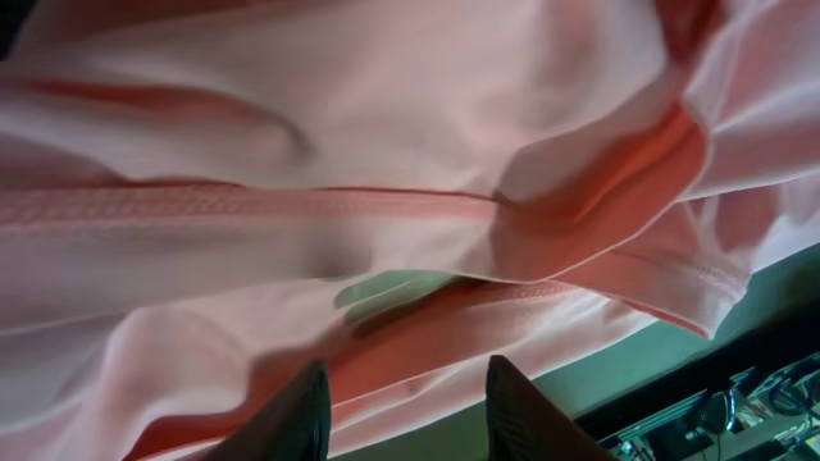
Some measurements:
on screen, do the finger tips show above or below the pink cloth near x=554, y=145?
below

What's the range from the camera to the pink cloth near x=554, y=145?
approximately 11.8 cm

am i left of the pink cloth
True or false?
true

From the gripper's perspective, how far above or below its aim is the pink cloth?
up 4.2 cm

